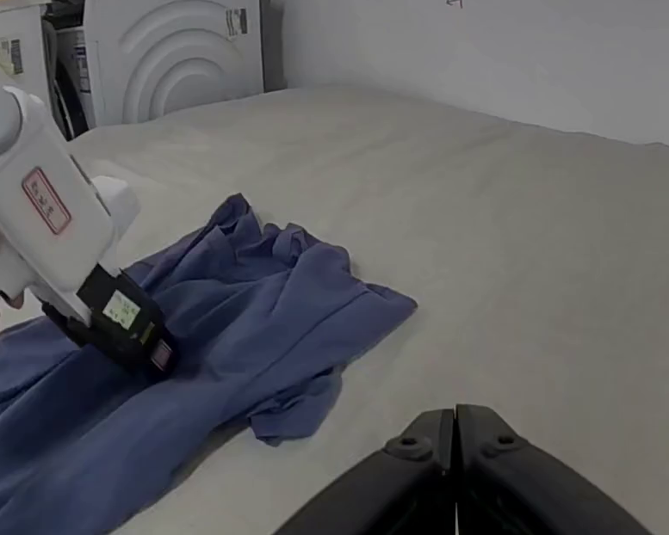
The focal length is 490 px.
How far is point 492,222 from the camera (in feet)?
1.759

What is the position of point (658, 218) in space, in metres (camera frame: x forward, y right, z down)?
(0.508, 0.395, -0.053)

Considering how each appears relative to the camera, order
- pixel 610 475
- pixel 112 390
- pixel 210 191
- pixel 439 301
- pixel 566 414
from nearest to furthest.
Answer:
pixel 610 475 → pixel 566 414 → pixel 112 390 → pixel 439 301 → pixel 210 191

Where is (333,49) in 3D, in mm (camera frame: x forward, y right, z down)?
(1363, -24, -639)

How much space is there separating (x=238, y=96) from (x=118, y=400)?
1.200m

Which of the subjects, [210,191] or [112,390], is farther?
[210,191]

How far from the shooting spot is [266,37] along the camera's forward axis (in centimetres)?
153.2

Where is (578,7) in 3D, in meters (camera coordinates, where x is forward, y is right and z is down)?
(0.851, 0.502, -0.559)

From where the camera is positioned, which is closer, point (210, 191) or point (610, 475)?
point (610, 475)

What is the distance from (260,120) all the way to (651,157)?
30.06 inches

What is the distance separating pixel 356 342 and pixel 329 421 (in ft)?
0.236

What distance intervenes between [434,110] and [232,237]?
69.9 centimetres

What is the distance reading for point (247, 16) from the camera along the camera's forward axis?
1.304m

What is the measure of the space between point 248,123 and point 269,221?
0.455 m

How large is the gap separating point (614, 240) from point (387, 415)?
1.109ft

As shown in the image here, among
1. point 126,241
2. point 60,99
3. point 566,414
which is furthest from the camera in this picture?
point 60,99

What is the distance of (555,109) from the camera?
0.991m

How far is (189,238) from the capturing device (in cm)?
51.1

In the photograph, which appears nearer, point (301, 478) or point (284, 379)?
point (301, 478)

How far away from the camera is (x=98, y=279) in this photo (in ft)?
0.986

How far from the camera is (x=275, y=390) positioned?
0.320 metres

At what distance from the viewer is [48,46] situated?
954 millimetres

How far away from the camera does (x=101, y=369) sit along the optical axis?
34.6 centimetres
